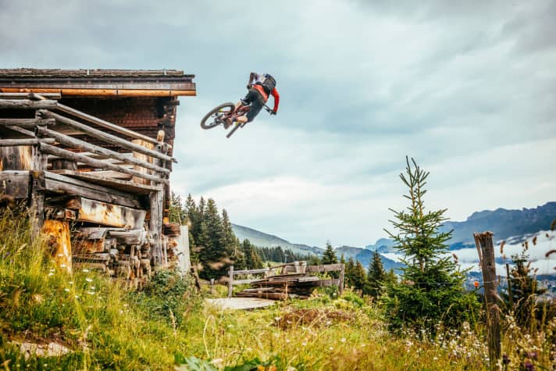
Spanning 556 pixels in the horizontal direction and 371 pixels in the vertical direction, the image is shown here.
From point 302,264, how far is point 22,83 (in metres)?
13.3

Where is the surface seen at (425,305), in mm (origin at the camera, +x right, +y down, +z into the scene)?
(2777, 2254, 6719)

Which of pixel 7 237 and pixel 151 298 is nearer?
pixel 7 237

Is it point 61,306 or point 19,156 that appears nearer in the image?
point 61,306

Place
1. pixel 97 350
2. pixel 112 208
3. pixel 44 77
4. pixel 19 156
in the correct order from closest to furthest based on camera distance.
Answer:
pixel 97 350
pixel 19 156
pixel 112 208
pixel 44 77

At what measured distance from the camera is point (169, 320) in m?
6.05

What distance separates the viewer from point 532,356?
2562 mm

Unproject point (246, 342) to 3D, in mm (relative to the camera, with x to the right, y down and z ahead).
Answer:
(-385, 1909, 4332)

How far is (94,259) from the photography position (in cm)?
667

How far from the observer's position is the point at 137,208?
29.2 feet

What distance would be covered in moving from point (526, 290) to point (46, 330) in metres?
5.19

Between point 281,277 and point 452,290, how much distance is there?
10.6 metres

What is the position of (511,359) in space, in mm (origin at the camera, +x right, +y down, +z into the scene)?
(2078, 1547, 3164)

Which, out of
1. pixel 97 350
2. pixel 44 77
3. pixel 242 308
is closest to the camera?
pixel 97 350

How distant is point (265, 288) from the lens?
15.7 metres

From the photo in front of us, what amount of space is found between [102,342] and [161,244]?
5.93m

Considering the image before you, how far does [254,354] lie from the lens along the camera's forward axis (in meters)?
3.21

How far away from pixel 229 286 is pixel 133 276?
1026cm

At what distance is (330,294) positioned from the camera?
51.1ft

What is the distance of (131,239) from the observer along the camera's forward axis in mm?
7512

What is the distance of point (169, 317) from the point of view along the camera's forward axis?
603 centimetres

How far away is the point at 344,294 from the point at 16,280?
45.7 ft
